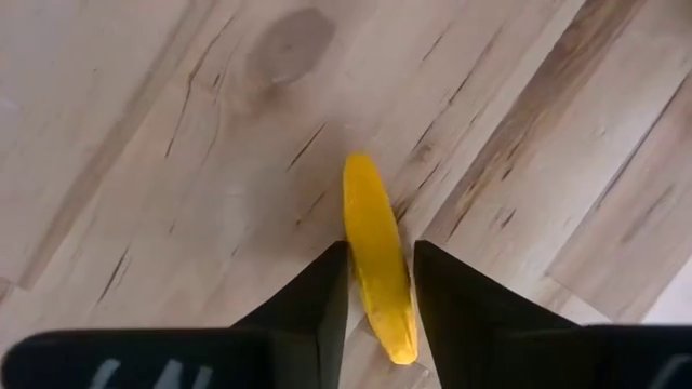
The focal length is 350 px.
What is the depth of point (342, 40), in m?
0.104
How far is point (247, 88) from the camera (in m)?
0.102
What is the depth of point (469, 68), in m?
0.109
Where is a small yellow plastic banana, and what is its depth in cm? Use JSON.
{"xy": [369, 215], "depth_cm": 10.1}
